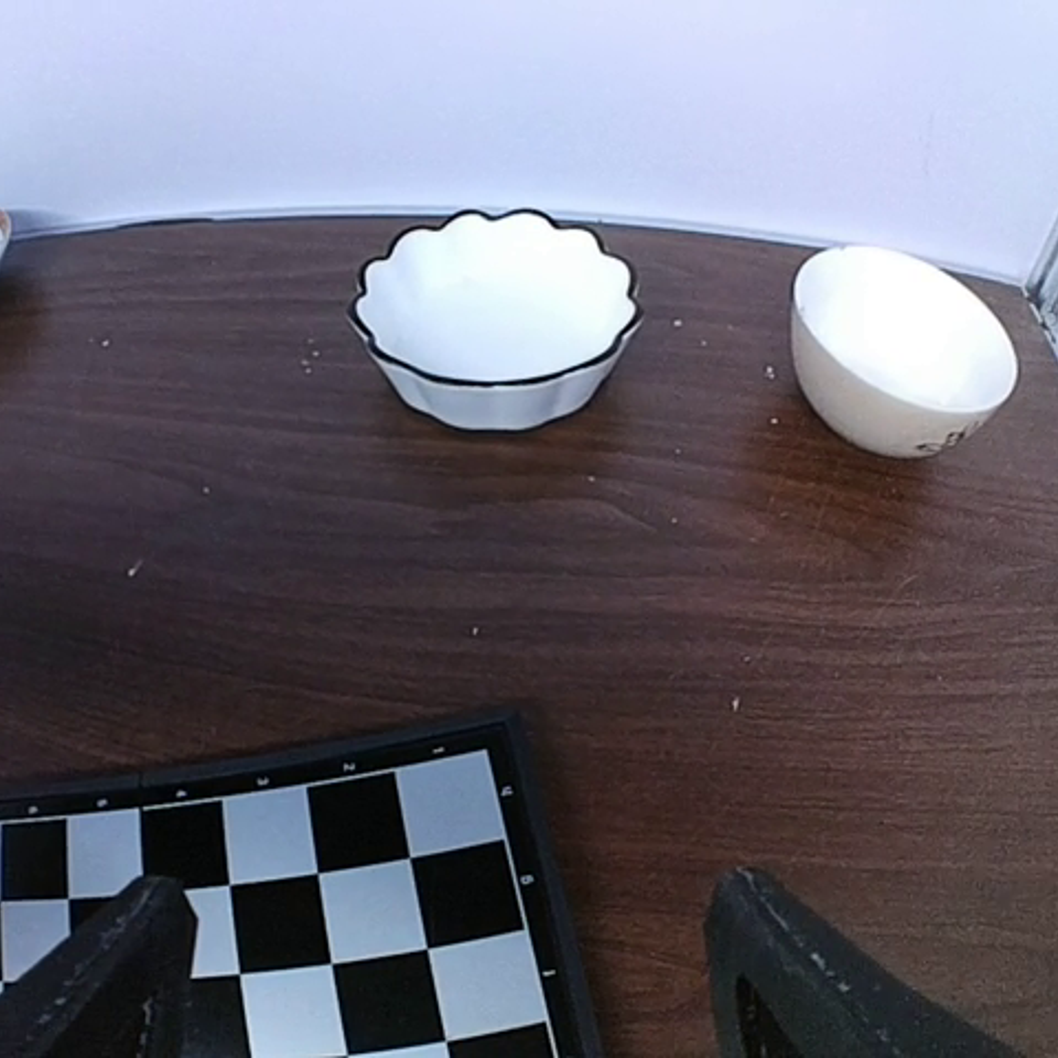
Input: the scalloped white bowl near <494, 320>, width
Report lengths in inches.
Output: It's about 5.3 in across.
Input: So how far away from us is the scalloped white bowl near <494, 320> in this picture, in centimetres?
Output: Approximately 38.8 cm.
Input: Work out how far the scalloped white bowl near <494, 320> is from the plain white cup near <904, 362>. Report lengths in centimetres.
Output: Straight line: 22.3 cm.
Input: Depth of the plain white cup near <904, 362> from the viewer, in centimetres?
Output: Roughly 33.6 cm from the viewpoint.
